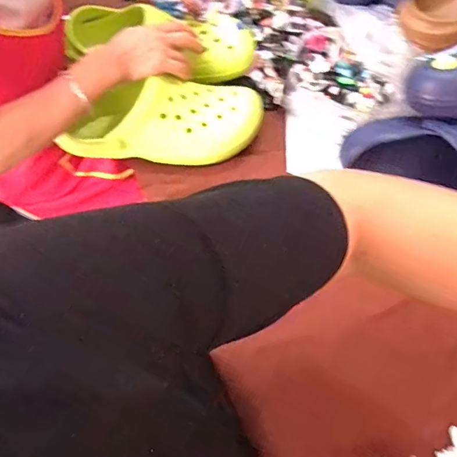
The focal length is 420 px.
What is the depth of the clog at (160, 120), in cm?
59.2
